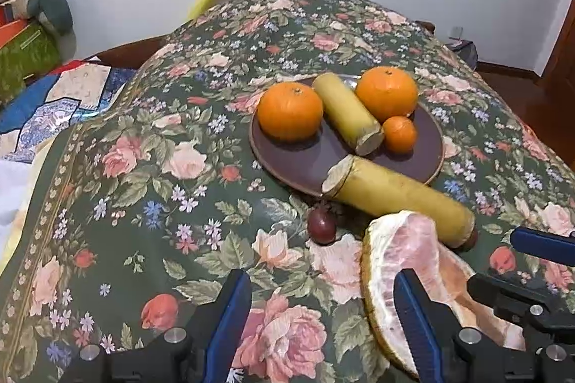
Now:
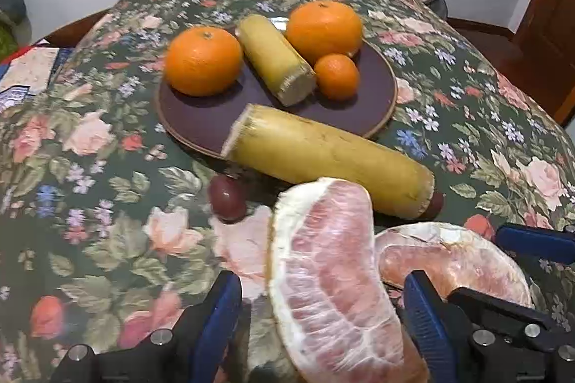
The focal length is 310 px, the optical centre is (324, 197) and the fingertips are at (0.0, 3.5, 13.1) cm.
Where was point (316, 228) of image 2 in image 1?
[400, 245]
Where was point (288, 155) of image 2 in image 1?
[378, 194]
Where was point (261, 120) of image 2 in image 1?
[358, 167]
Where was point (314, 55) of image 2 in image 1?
[381, 115]
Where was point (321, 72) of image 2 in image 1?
[388, 131]
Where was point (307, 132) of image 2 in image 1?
[390, 179]
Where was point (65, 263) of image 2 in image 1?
[179, 268]
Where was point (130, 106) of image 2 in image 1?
[224, 141]
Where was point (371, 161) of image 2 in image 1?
[432, 202]
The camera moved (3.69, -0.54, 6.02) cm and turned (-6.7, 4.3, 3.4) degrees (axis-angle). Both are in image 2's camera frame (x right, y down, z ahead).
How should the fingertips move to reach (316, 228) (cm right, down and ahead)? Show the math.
Match in image 1: (400, 245)
Lens distortion: small
Corrected for the turn = (400, 245) rotated by (6.7, -4.3, -3.4) degrees = (377, 204)
Parallax in x = 377 - 316 = 61 px
Pixels from centre = 377 - 324 = 53 px
Depth = (focal length * move right - pixels from centre * move ahead) / parallax = (310 * 3.69 - 53 * 6.02) / 61 = (1143.9 - 319.06) / 61 = 824.84 / 61 = 13.5 cm
Right of the camera = (x - centre x) * depth / focal length = (316 - 324) * 13.5 / 310 = -0.3 cm
Down from the camera = (y - centre y) * depth / focal length = (228 - 197) * 13.5 / 310 = 1.4 cm
From the fingertips = (right, down, depth) - fingertips = (-0.3, 1.4, 13.5) - (0.0, 3.5, 13.1) = (-0.3, -2.1, 0.4) cm
Between the fingers? no
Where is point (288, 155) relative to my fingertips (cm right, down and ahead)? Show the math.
Match in image 1: (378, 194)
Lens distortion: small
Corrected for the turn = (378, 194) rotated by (6.7, -4.3, -3.4) degrees = (353, 155)
Parallax in x = 353 - 288 = 65 px
Pixels from centre = 353 - 324 = 29 px
Depth = (focal length * move right - pixels from centre * move ahead) / parallax = (310 * 3.69 - 29 * 6.02) / 65 = (1143.9 - 174.58) / 65 = 969.32 / 65 = 14.9 cm
Right of the camera = (x - centre x) * depth / focal length = (288 - 324) * 14.9 / 310 = -1.7 cm
Down from the camera = (y - centre y) * depth / focal length = (155 - 197) * 14.9 / 310 = -2.0 cm
From the fingertips = (right, down, depth) - fingertips = (-1.7, -2.0, 14.9) - (0.0, 3.5, 13.1) = (-1.7, -5.5, 1.8) cm
Between the fingers? no
